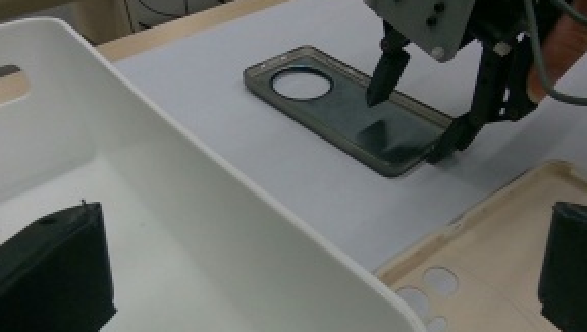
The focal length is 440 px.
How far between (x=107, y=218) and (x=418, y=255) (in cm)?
18.2

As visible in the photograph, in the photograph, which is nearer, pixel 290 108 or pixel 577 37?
pixel 577 37

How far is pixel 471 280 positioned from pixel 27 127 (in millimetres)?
271

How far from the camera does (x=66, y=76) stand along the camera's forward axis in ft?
0.858

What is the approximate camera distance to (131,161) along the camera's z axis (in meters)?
0.238

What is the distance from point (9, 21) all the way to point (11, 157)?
143.7 cm

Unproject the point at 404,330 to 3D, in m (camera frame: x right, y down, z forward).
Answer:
(0.028, 0.041, 0.108)

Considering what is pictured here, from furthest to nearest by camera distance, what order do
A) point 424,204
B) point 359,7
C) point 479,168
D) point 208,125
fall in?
point 359,7
point 208,125
point 479,168
point 424,204

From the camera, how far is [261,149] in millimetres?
321

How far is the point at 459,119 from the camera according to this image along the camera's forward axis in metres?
0.280

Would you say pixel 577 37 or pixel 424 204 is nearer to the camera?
pixel 577 37

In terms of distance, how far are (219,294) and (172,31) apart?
1.294 feet

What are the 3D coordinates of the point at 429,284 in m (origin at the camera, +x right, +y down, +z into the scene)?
(0.071, 0.062, 0.228)

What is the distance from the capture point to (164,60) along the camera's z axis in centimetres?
43.3

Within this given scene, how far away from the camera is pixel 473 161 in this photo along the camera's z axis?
1.009ft

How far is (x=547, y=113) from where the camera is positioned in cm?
35.4

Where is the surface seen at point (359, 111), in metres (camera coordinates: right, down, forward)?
(0.052, -0.043, 0.352)

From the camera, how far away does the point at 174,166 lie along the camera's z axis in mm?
188

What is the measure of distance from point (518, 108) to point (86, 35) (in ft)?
7.087

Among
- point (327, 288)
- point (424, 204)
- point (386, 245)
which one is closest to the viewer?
point (327, 288)

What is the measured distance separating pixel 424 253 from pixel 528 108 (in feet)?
0.331

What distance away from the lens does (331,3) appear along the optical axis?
538mm

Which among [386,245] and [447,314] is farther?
[386,245]
